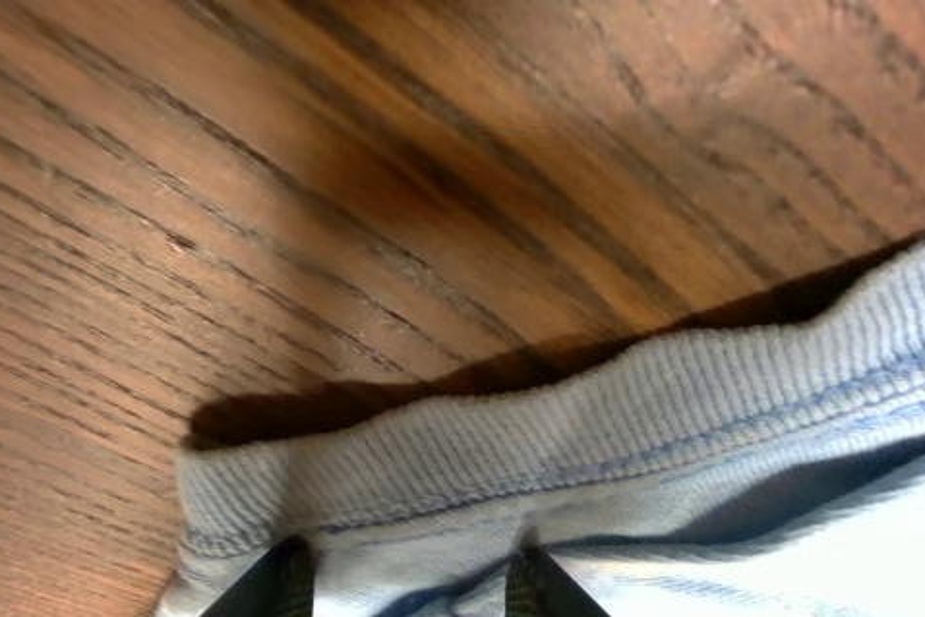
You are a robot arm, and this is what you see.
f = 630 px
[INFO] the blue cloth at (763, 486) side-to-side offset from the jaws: Right 4.9 cm.
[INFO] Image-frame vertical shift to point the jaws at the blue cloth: Up.
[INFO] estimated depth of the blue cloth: 8.6 cm.
